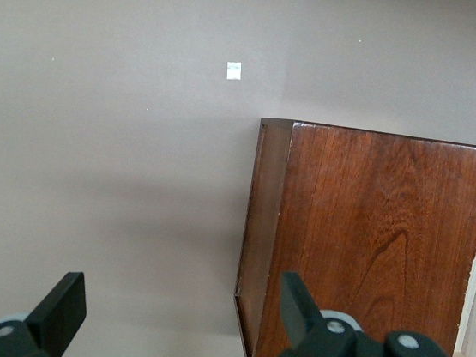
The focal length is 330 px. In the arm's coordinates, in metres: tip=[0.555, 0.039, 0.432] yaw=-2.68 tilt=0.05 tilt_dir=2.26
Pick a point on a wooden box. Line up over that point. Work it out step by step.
Wooden box: pixel (362, 211)
Going straight down, the gripper lands at: (195, 155)
Error right in the image ≈ 0.204 m
Error up in the image ≈ -0.042 m
Image right, in the arm's axes = (cos(yaw), sin(yaw)) = (cos(-2.68), sin(-2.68)) = (-0.895, -0.445)
Image up, in the arm's axes = (-sin(yaw), cos(yaw)) = (0.445, -0.895)
Move = error right × image right + error up × image up = 0.204 × (-0.895, -0.445) + (-0.042) × (0.445, -0.895) = (-0.201, -0.053) m
Target = tip + move = (0.555, 0.039) + (-0.201, -0.053) = (0.354, -0.014) m
Length of the move = √((-0.201)² + (-0.053)²) = 0.208 m
Lined up to begin with (within 0.02 m)? 0.208 ≥ 0.02, so no
